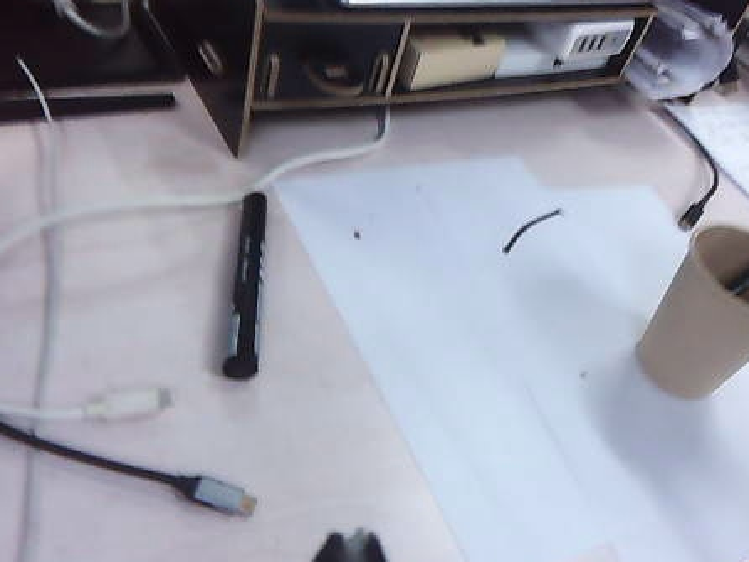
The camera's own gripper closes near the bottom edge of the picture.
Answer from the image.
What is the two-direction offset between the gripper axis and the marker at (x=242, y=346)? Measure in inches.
left by 3.6; down by 6.0
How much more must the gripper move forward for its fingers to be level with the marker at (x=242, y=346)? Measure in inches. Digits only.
10.1
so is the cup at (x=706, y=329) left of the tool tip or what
no
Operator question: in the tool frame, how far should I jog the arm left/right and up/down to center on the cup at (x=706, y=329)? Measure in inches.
right by 6.3; down by 6.5
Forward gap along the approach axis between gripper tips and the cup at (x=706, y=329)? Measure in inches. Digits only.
11.5
